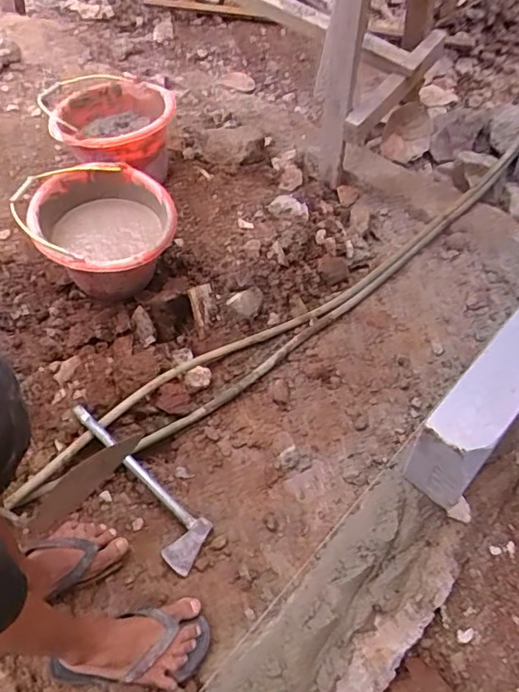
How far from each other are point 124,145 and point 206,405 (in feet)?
2.06

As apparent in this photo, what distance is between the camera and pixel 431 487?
2.969ft

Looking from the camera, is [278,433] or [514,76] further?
[514,76]

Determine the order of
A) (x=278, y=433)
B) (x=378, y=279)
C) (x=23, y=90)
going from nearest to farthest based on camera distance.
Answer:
(x=278, y=433) → (x=378, y=279) → (x=23, y=90)

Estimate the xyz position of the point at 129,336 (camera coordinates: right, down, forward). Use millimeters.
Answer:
(-269, -19, 1149)

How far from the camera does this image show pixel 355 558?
88.2 centimetres

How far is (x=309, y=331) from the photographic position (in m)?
1.21

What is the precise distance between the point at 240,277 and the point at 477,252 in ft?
1.83

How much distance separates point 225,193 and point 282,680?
1.00 m

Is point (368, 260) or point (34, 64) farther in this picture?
point (34, 64)

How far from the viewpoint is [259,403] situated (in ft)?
3.65

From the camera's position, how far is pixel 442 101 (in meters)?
1.62

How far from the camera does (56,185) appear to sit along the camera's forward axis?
114.2 centimetres

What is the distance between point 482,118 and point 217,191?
2.737 feet

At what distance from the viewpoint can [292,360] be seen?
116.3cm

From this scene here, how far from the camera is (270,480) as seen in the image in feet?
3.37

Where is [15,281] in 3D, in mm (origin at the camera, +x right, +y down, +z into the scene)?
(-527, -139, 1194)

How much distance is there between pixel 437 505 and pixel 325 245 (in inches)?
25.23

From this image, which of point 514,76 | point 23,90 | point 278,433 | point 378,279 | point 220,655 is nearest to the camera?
point 220,655

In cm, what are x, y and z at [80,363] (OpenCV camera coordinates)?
(-35.7, 3.5, 110.4)

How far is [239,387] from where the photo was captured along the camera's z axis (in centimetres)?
113.7

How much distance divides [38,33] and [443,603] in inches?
72.10

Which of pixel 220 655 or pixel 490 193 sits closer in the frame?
pixel 220 655
